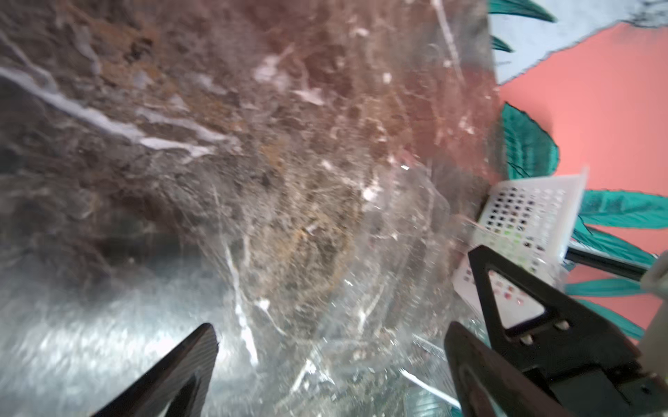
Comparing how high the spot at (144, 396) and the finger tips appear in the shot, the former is lower.
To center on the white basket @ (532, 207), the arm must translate right.
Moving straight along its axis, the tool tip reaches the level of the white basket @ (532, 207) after 23.9 cm.
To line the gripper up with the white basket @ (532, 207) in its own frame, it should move 29.9 cm right and 7.3 cm down.
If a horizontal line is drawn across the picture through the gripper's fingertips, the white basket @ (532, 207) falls above it.
